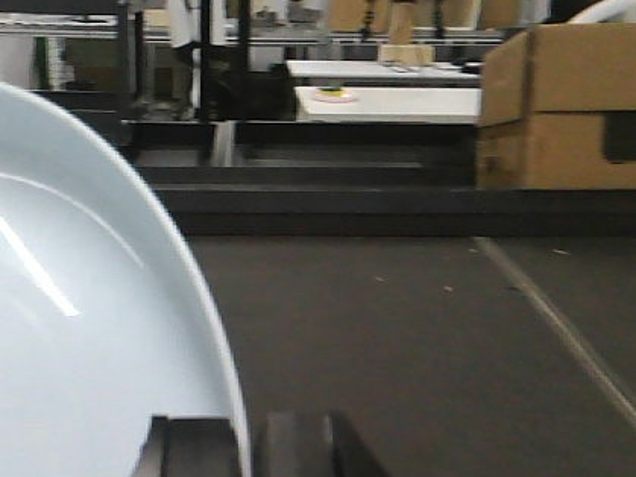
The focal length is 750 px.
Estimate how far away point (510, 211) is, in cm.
123.8
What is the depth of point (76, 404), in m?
0.168
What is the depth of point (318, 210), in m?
1.231
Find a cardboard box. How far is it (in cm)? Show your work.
Pixel: (592, 107)
Edges: (602, 25), (602, 187)
Size in the image = 187 - 25 = 162 px
Real size: about 25.5 cm
Distance = focal length * real size / size in the image = 750 * 25.5 / 162 = 118.1 cm
